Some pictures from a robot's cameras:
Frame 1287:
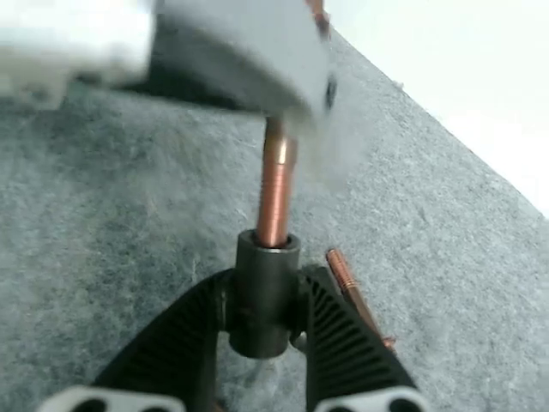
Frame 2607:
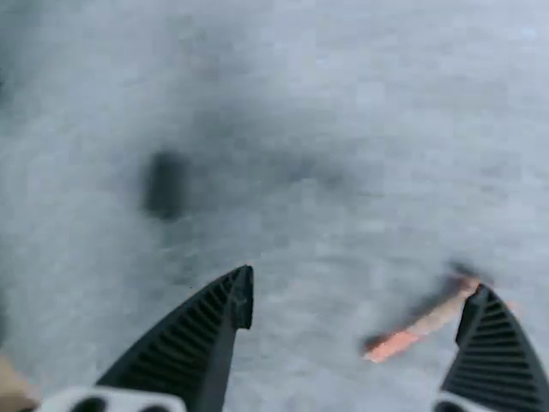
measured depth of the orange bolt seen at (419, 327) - 202 mm.
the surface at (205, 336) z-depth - 95 mm.
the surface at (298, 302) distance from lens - 208 mm.
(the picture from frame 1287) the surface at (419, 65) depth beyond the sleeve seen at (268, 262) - 336 mm.
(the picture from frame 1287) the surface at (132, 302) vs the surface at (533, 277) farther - The surface at (533, 277).
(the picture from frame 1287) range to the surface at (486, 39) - 397 mm.
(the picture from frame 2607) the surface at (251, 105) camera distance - 237 mm.
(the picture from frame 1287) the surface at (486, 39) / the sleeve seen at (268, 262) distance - 400 mm.
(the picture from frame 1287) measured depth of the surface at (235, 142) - 289 mm.
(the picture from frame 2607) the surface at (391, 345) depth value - 201 mm.
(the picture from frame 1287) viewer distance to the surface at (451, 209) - 349 mm.
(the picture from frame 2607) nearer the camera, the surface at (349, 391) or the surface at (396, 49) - The surface at (349, 391).
